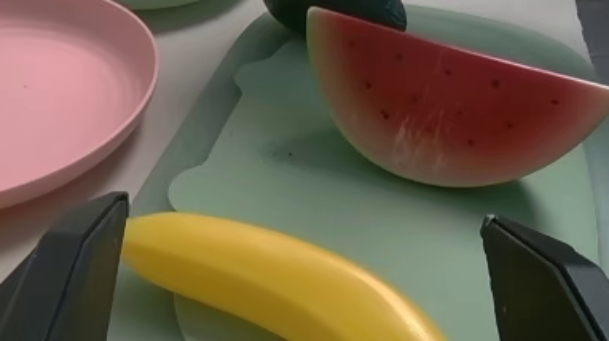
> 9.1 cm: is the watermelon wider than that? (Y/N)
N
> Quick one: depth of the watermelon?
It's 25.9 cm away.
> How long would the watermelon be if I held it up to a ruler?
About 10.7 cm, I think.
